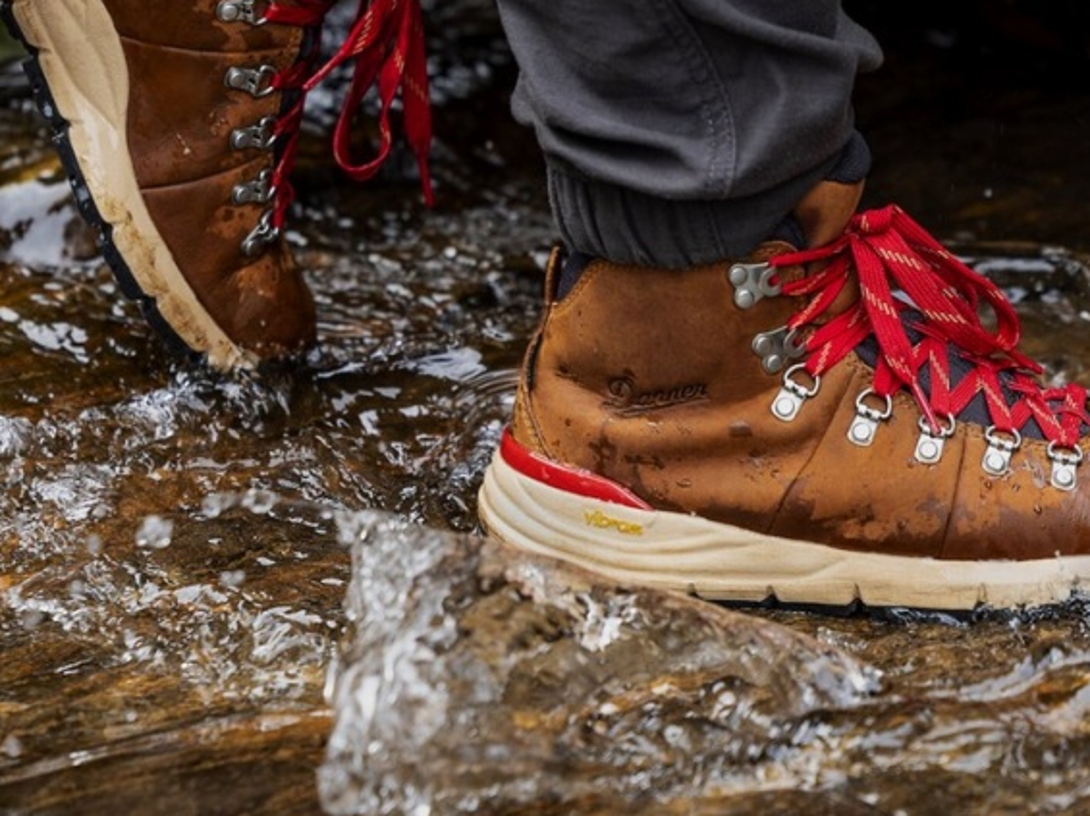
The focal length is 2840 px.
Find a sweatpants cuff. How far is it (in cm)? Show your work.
Location: (681, 220)
Edges: (558, 232), (867, 174)
Span in pixels = sqrt((867 - 558)^2 + (232 - 174)^2) = 314 px
True span: about 11.8 cm
Distance from the camera = focal length * true span / span in pixels = 2840 * 11.8 / 314 = 106.7 cm
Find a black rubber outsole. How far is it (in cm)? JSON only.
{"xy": [29, 53], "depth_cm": 123.2}
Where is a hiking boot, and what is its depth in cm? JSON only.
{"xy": [838, 433], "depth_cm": 111.2}
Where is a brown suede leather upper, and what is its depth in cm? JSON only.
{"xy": [803, 475], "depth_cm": 111.1}
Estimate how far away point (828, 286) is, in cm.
110.2
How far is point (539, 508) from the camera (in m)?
1.13
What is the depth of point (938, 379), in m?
1.12
